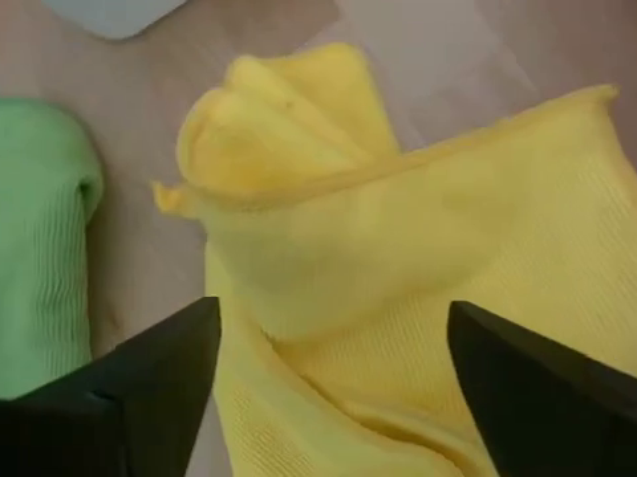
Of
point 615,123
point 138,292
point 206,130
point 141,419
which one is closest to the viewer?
point 141,419

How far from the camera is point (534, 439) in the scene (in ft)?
0.251

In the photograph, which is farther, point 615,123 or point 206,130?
point 615,123

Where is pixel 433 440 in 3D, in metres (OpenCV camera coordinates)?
(0.042, 0.074, 0.158)

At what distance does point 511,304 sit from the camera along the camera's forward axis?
156 mm

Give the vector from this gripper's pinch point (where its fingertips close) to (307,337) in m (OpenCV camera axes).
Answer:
(-0.010, 0.018, 0.051)

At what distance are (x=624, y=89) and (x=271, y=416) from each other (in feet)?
0.598

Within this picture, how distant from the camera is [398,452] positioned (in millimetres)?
156

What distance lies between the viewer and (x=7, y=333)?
0.579ft

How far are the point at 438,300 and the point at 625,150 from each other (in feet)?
0.300

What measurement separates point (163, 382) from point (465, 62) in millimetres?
167

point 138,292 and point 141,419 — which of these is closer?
point 141,419

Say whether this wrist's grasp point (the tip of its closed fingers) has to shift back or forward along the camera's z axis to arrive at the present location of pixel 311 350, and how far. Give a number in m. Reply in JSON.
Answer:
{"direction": "forward", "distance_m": 0.055}

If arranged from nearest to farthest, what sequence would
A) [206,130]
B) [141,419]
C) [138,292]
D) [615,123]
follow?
[141,419]
[206,130]
[615,123]
[138,292]

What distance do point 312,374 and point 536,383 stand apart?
0.104m

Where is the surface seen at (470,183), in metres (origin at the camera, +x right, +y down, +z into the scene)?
(0.050, -0.018, 0.145)

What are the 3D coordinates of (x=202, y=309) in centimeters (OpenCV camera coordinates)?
(-2.6, 1.6, 9.4)

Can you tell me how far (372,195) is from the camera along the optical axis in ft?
0.453

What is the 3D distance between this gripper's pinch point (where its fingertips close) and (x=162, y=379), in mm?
51

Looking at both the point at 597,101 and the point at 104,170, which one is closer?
the point at 597,101

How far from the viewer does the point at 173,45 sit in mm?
197

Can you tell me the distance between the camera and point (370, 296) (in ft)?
0.502

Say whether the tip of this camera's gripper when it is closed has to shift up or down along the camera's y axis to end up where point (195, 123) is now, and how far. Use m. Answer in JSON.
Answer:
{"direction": "up", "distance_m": 0.058}

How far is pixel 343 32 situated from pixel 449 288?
11.6 cm

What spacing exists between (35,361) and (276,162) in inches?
5.27

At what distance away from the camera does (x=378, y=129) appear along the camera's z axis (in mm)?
164

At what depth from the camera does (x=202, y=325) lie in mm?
87
